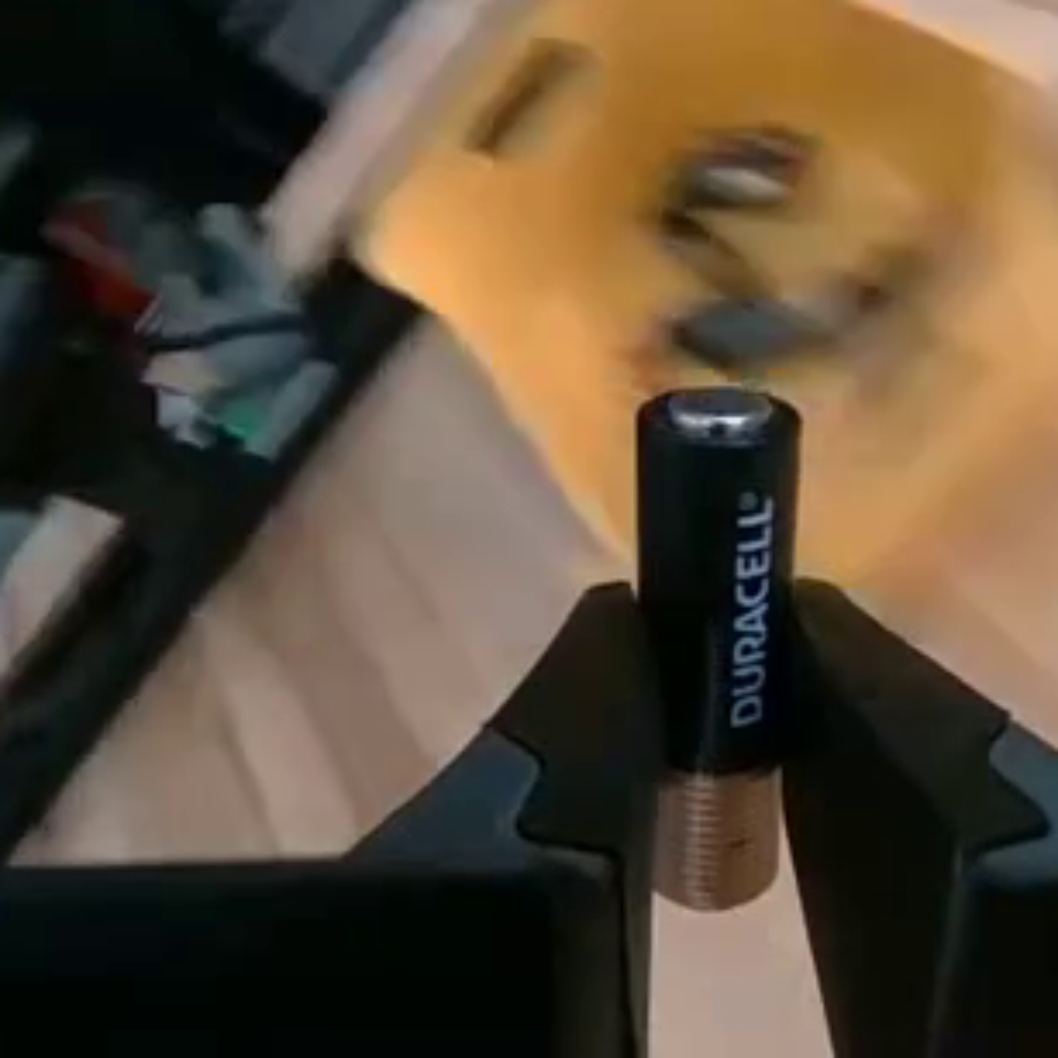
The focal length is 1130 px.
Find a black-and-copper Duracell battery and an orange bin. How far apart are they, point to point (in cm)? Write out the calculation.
Black-and-copper Duracell battery: pixel (721, 435), depth ≈ 9.0 cm
Orange bin: pixel (684, 39), depth ≈ 36.5 cm
Offset in the image plane ≈ 13.1 cm
Depth offset = 36.5 - 9.0 = 27.5 cm
Total distance = √(offset in the image plane² + depth offset²) = √(13.1² + 27.5²) = 30.5 cm
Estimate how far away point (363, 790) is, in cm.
38.5
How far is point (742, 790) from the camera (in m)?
0.10
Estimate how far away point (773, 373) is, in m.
0.34
